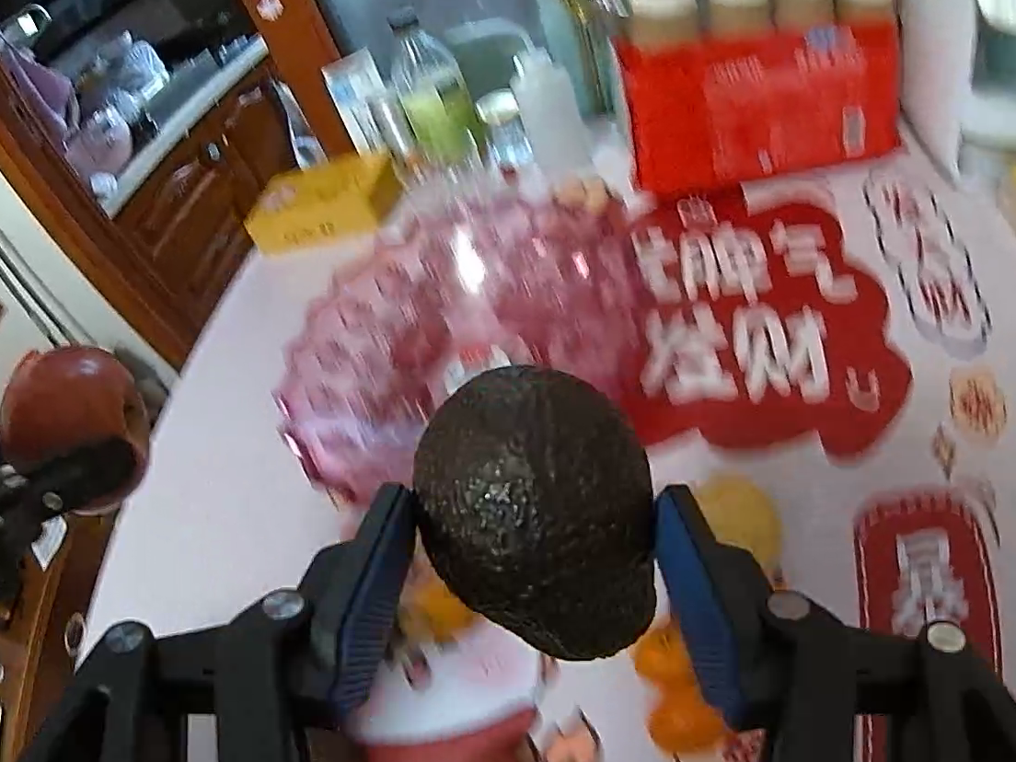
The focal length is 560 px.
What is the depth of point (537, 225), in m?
0.442
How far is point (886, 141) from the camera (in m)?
0.451
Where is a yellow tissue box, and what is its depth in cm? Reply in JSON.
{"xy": [340, 198], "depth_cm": 57.7}
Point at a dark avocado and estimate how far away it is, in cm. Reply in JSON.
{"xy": [534, 489], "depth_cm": 10.3}
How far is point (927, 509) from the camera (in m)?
0.278
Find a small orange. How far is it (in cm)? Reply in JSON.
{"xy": [682, 726], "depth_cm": 22.1}
